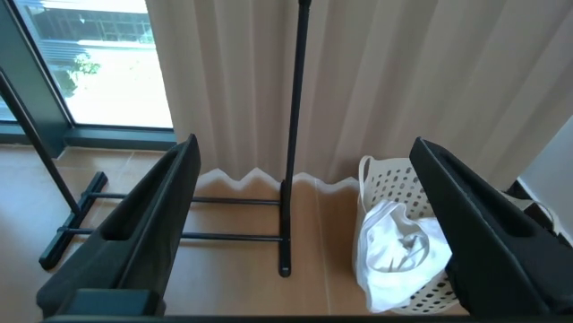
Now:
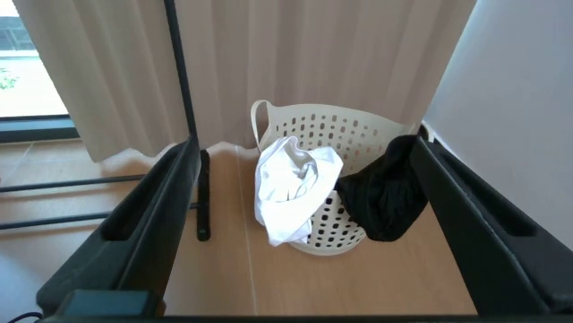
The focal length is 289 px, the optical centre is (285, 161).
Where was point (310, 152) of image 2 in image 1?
[419, 224]
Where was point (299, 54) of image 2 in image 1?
[399, 107]
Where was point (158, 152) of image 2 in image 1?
[243, 176]
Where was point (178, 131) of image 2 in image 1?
[264, 159]
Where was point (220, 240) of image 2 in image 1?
[300, 279]
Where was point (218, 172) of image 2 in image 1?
[298, 205]
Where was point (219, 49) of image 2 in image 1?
[322, 94]
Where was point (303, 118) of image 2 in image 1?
[396, 173]
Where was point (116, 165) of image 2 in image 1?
[205, 184]
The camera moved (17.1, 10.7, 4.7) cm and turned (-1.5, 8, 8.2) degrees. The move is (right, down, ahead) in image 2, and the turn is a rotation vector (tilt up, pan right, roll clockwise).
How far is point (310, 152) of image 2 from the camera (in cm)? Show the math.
Match in image 1: (419, 224)
Lens distortion: small
With the camera's turn undone = (419, 224) rotated by (1.5, -8, -8.2) degrees = (379, 197)
Disparity in x = 379 - 310 = 69 px
Pixels from centre = 379 - 285 = 94 px
Depth = (focal length * move right - pixels from centre * move ahead) / disparity = (289 * 17.1 - 94 * 4.7) / 69 = (4941.9 - 441.8) / 69 = 4500.1 / 69 = 65.2 cm
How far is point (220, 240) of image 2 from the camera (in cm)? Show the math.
Match in image 1: (300, 279)
Lens distortion: small
With the camera's turn undone = (300, 279) rotated by (1.5, -8, -8.2) degrees = (276, 270)
Disparity in x = 276 - 220 = 56 px
Pixels from centre = 276 - 285 = -9 px
Depth = (focal length * move right - pixels from centre * move ahead) / disparity = (289 * 17.1 - (-9) * 4.7) / 56 = (4941.9 - (-42.3)) / 56 = 4984.2 / 56 = 89.0 cm
